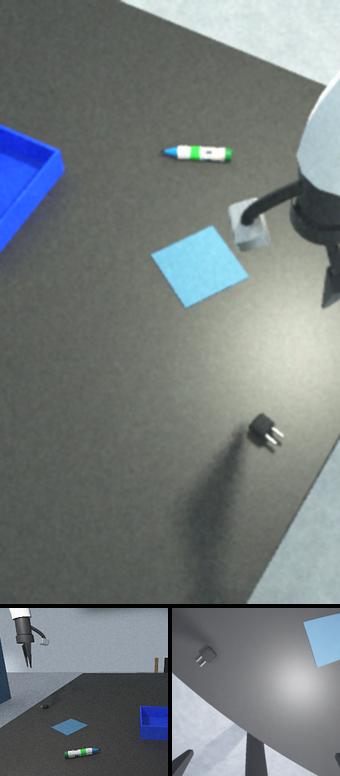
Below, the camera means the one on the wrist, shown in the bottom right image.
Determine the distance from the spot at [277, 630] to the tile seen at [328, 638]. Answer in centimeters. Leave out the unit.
11.2
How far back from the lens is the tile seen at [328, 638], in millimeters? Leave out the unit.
285
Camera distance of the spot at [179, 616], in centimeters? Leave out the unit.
26.8
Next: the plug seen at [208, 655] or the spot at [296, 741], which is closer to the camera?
plug seen at [208, 655]
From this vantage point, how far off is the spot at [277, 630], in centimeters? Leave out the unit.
28.2
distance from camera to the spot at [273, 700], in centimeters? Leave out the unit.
32.3
